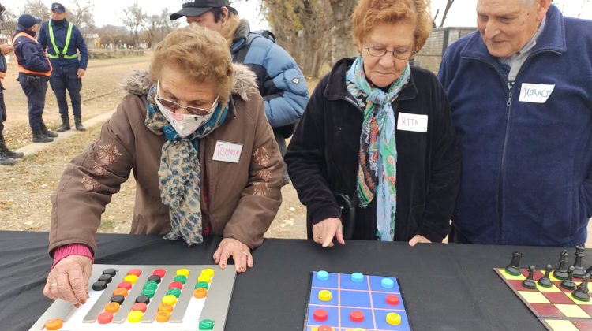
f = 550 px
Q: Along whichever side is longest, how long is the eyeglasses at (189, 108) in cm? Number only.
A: 15
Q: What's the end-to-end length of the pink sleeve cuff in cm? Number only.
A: 9
